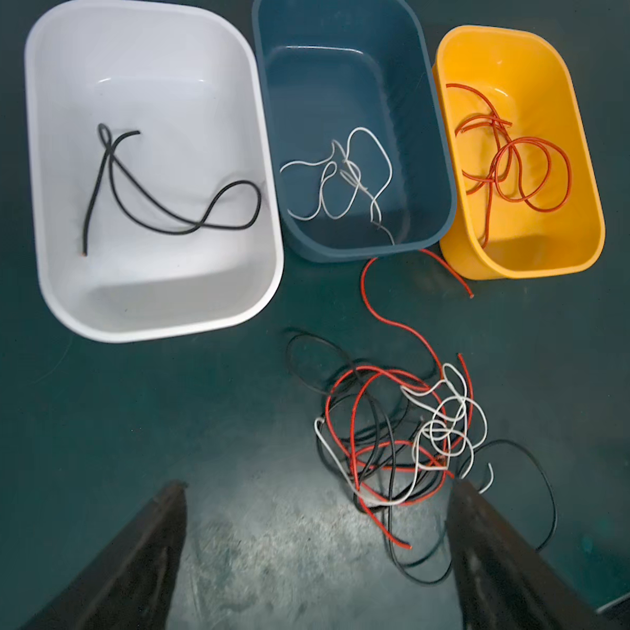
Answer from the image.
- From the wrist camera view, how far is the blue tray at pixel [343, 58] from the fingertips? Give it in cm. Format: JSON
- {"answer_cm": 42.0}
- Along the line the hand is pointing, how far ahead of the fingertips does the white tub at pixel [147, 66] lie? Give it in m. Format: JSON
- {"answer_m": 0.313}
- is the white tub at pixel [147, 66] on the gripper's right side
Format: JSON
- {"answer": false}
